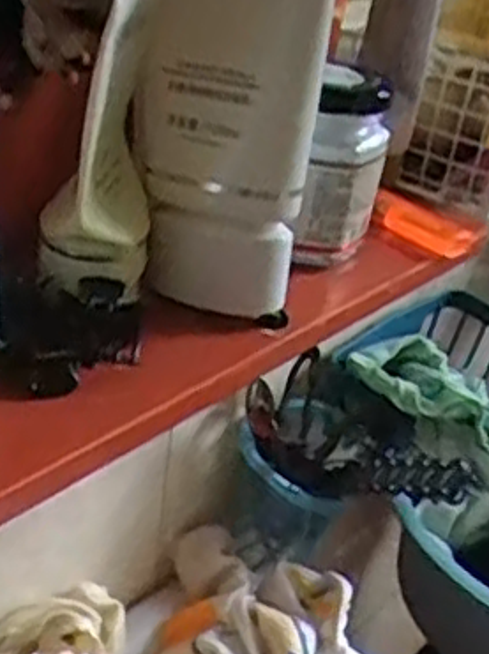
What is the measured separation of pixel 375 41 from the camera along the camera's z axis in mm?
498

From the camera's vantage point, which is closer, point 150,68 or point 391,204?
point 150,68

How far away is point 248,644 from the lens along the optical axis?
556 mm

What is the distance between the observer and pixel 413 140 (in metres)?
0.515

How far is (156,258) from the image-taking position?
359 millimetres

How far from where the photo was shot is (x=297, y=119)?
32.6 centimetres

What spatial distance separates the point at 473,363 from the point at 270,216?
0.485 metres

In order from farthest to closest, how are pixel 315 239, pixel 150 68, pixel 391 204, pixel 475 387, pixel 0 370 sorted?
pixel 475 387, pixel 391 204, pixel 315 239, pixel 150 68, pixel 0 370

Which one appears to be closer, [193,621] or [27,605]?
[27,605]

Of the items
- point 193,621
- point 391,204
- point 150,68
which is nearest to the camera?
point 150,68

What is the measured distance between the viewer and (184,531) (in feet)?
2.009

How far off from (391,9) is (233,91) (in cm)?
17.2

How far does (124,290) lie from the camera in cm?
33.4

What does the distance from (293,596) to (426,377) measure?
16.9 centimetres

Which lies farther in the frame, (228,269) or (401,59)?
(401,59)

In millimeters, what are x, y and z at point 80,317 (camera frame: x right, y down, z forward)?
(-52, -3, 321)

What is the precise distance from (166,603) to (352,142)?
325 millimetres

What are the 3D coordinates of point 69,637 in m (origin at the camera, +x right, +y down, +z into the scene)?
(-0.088, 0.157, 0.496)

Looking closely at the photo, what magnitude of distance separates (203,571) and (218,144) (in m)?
0.331

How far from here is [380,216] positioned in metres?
0.451

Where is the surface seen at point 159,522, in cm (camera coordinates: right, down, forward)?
(-5.1, 11.8, 60.4)

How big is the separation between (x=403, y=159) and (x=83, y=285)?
0.796ft

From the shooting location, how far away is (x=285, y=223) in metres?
0.350
